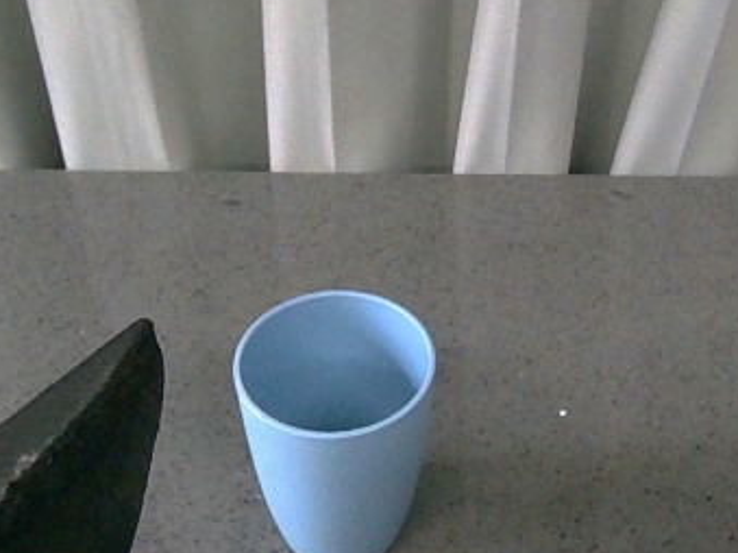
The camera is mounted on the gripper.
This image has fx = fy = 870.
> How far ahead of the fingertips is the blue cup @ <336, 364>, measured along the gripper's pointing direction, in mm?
212 millimetres
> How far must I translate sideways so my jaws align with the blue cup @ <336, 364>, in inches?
2.0 inches to the left
